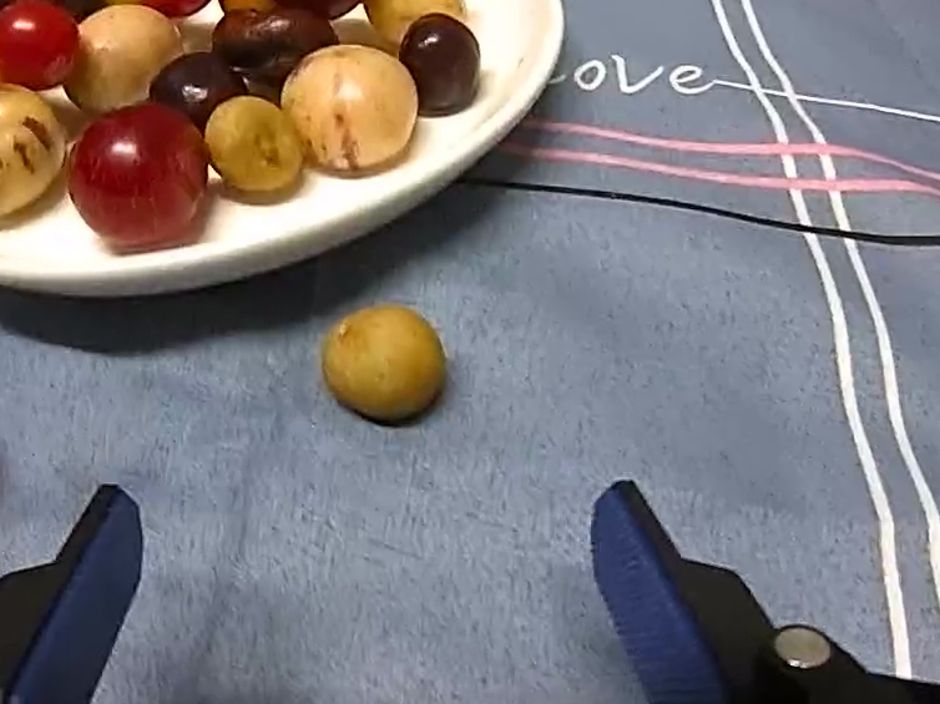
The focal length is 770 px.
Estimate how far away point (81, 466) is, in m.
0.171
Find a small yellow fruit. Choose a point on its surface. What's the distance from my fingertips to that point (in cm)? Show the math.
Where the fingertips would meet: pixel (378, 510), depth ≈ 12.9 cm
Small yellow fruit: pixel (385, 361), depth ≈ 16.4 cm
Forward = object depth - fingertip depth = 16.4 - 12.9 = 3.5 cm
Right of the fingertips ≈ 0.2 cm
Down from the fingertips ≈ -2.3 cm
Total distance = sqrt(forward^2 + right^2 + down^2) = sqrt(3.5^2 + 0.2^2 + (-2.3)^2) = 4.2 cm
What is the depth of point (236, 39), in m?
0.230
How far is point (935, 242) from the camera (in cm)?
18.8
